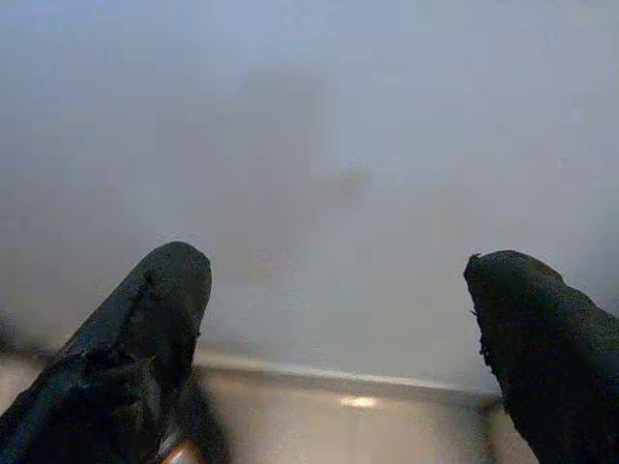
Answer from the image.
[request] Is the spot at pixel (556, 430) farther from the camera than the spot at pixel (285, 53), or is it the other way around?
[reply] the spot at pixel (285, 53)
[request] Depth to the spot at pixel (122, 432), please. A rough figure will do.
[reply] ~60 mm
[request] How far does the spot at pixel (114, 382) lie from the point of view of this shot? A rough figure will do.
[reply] ~60 mm
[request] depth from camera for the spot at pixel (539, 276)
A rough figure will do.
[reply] ~81 mm
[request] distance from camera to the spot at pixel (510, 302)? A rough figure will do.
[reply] ~82 mm
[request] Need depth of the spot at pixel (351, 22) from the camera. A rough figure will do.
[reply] ~193 mm
